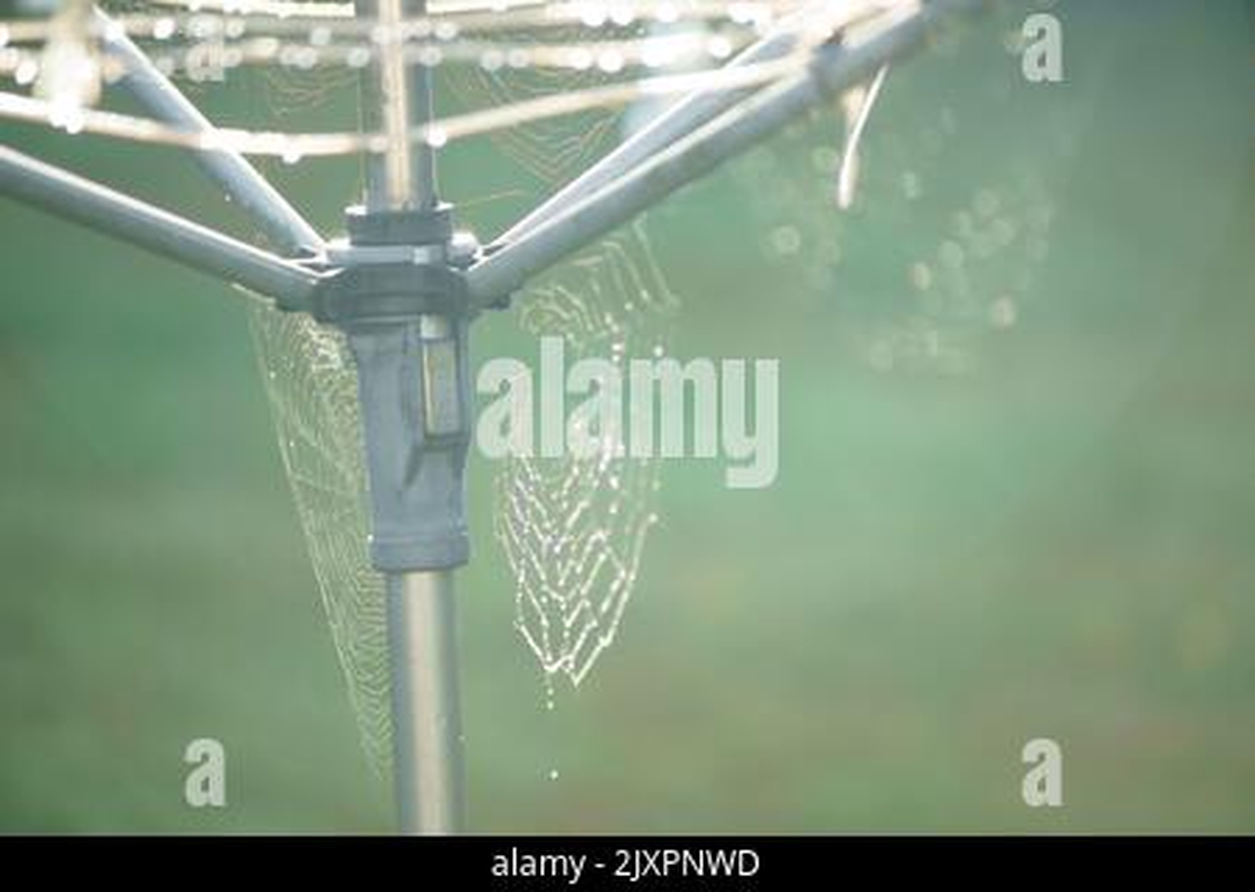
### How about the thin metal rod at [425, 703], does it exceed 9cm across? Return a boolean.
False

